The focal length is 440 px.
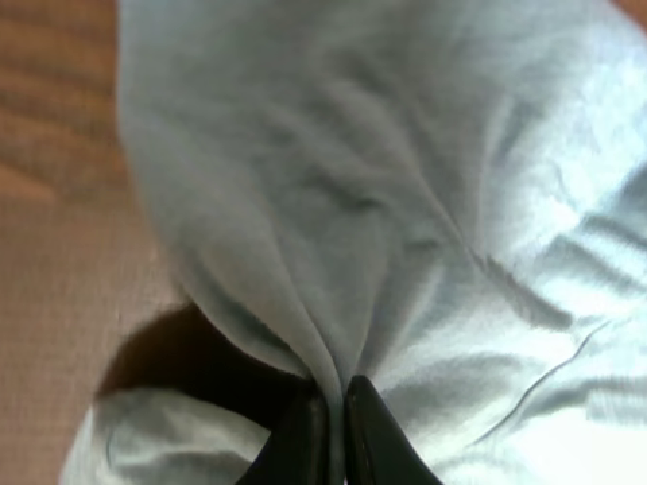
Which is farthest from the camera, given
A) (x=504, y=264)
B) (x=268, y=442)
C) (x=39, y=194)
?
(x=504, y=264)

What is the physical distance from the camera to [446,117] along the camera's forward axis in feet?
0.44

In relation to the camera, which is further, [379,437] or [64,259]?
[64,259]

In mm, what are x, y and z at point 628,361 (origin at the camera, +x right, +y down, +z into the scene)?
(120, 47, 166)

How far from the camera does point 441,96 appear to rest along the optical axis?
131 mm

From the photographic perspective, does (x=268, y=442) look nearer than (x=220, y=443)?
Yes

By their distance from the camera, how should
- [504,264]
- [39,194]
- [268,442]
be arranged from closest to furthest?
[268,442] < [39,194] < [504,264]

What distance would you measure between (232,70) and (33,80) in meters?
0.05

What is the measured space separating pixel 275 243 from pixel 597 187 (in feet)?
0.37

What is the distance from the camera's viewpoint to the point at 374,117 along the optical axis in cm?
13.1

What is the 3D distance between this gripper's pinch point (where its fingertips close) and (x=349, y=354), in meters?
0.05

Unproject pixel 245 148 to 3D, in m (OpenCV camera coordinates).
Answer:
(-0.022, -0.027, 0.127)

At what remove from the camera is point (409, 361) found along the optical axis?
14.7cm

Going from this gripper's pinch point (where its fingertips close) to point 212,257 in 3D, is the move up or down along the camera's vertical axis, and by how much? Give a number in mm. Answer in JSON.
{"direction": "up", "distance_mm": 29}

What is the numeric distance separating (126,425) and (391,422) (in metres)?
0.10

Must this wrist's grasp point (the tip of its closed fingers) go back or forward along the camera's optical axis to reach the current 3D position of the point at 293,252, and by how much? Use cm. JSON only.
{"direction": "forward", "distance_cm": 3.9}

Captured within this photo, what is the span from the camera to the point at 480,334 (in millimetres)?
149

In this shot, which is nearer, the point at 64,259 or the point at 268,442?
the point at 268,442

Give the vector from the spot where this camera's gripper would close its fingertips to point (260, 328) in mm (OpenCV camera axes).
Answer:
(-21, -7, 41)

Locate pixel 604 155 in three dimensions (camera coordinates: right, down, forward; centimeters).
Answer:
(9.6, -3.0, 14.5)

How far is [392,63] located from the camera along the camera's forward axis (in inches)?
5.01

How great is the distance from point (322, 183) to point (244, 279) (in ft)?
0.12

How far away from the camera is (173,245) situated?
13.1 centimetres

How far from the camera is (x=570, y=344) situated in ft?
0.52

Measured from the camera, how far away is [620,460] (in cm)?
17.6

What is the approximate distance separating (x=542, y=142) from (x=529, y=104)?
13 millimetres
